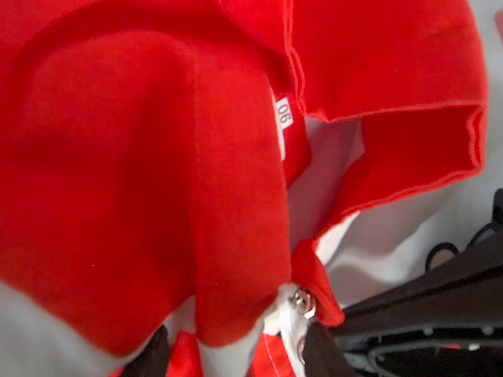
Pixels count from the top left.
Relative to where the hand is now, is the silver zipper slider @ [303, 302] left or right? right
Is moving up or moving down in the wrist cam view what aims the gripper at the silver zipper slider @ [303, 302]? up
